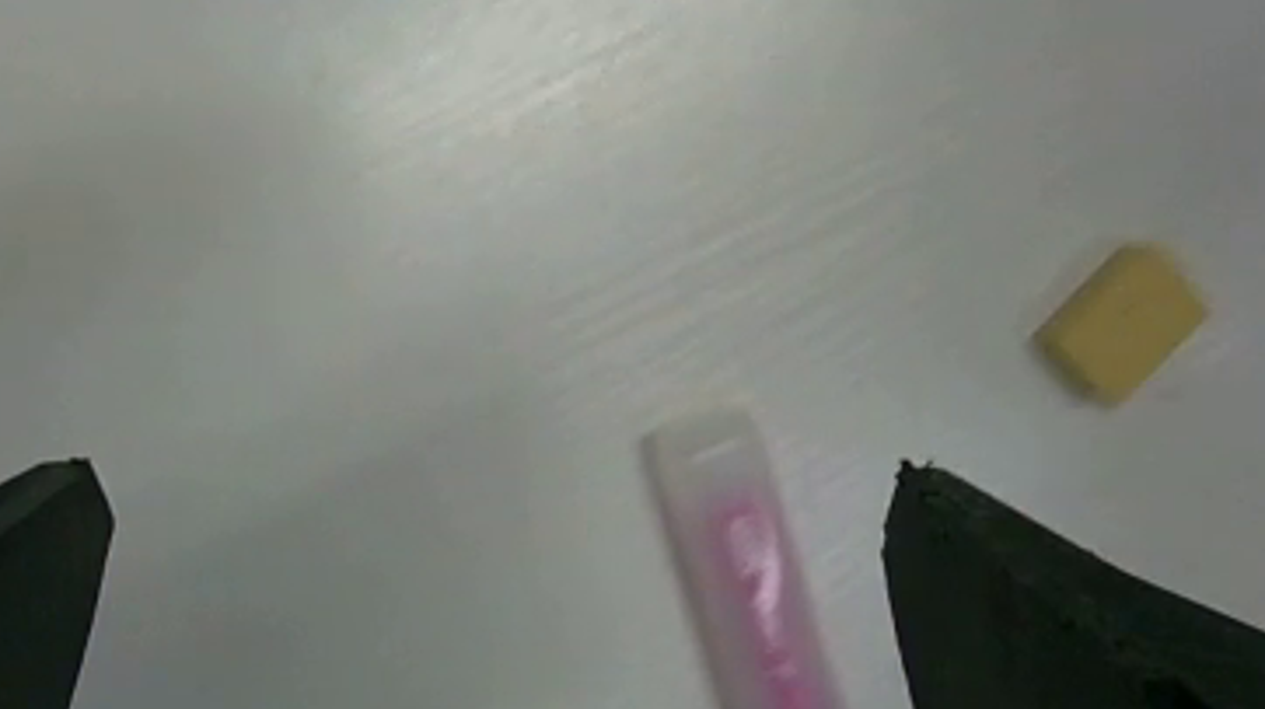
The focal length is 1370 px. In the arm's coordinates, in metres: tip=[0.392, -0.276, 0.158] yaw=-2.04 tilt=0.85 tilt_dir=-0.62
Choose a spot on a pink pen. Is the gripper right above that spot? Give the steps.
Pink pen: pixel (707, 462)
Spot straight below the gripper: (393, 393)
Error right in the picture ≈ 0.069 m
Error up in the picture ≈ -0.017 m
Picture right, in the arm's axes = (cos(yaw), sin(yaw)) = (cos(-2.04), sin(-2.04)) = (-0.452, -0.892)
Picture up, in the arm's axes = (-sin(yaw), cos(yaw)) = (0.892, -0.452)
Move = error right × picture right + error up × picture up = 0.069 × (-0.452, -0.892) + (-0.017) × (0.892, -0.452) = (-0.046, -0.054) m
Target = tip + move = (0.392, -0.276) + (-0.046, -0.054) = (0.346, -0.330) m
Distance to move = √((-0.046)² + (-0.054)²) = 0.071 m
Lined up (within 0.02 m)? 0.071 ≥ 0.02, so no
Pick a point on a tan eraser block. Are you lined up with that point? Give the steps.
Tan eraser block: pixel (1133, 309)
Spot straight below the gripper: (393, 393)
Error right in the picture ≈ 0.164 m
Error up in the picture ≈ 0.016 m
Picture right, in the arm's axes = (cos(yaw), sin(yaw)) = (cos(-2.04), sin(-2.04)) = (-0.452, -0.892)
Picture up, in the arm's axes = (-sin(yaw), cos(yaw)) = (0.892, -0.452)
Move = error right × picture right + error up × picture up = 0.164 × (-0.452, -0.892) + 0.016 × (0.892, -0.452) = (-0.060, -0.154) m
Target = tip + move = (0.392, -0.276) + (-0.060, -0.154) = (0.332, -0.430) m
Distance to move = √((-0.060)² + (-0.154)²) = 0.165 m
Lined up (within 0.02 m)? 0.165 ≥ 0.02, so no
